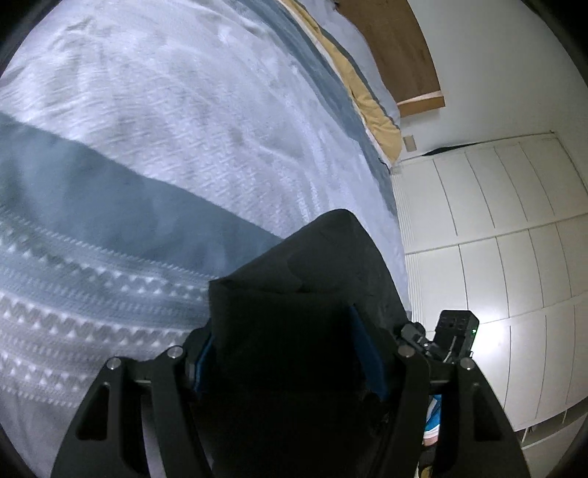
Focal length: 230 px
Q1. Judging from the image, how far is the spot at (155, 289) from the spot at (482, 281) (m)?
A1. Looks like 1.549 m.

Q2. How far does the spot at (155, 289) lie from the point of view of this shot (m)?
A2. The camera is 0.080 m from the spot at (155, 289).

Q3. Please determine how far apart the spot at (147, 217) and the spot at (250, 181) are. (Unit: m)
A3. About 0.077 m apart.

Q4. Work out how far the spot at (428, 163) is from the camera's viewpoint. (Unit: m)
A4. That's 1.444 m.

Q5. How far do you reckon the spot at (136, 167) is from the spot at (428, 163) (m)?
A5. Around 1.892 m, point to point.

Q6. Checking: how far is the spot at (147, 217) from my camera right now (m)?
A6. I'd say 0.082 m.

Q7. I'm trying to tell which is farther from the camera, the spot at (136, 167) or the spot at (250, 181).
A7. The spot at (250, 181) is the farther one.

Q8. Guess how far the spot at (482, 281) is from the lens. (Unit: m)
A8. Depth: 1.005 m.

